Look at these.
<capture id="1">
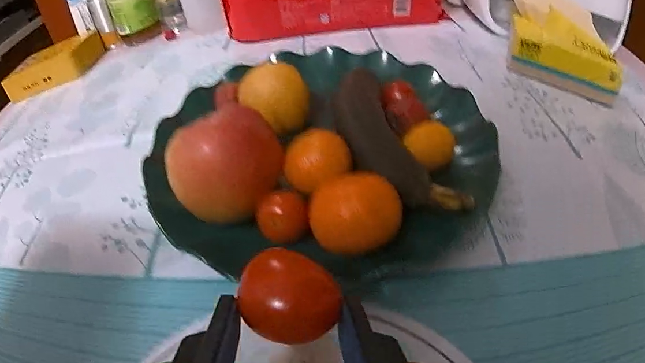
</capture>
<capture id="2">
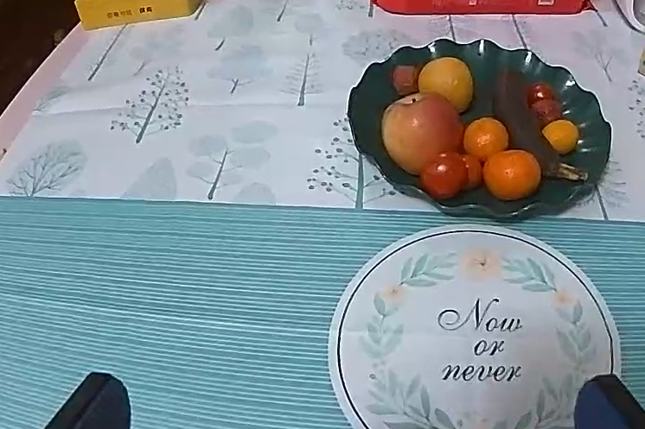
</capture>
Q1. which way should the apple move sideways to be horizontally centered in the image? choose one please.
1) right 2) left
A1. 2)

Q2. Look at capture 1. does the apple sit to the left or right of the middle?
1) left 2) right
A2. 1)

